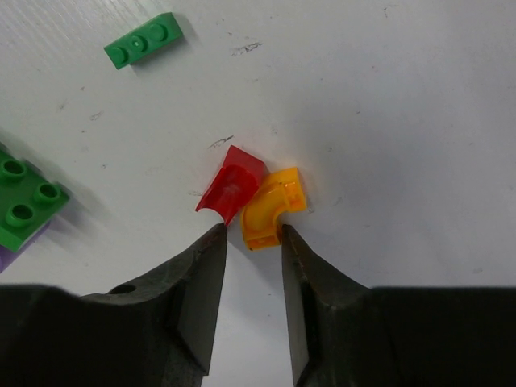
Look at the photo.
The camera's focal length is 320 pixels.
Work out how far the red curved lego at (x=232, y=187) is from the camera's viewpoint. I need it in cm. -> About 12.8 centimeters.
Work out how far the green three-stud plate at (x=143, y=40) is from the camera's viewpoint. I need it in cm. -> About 10.0 centimeters.
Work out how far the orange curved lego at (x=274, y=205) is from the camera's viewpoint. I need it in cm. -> About 13.3 centimeters.
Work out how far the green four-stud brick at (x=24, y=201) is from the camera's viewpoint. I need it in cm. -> About 13.1 centimeters.
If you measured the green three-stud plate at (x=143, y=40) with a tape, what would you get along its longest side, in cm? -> Somewhere around 2.5 centimeters.
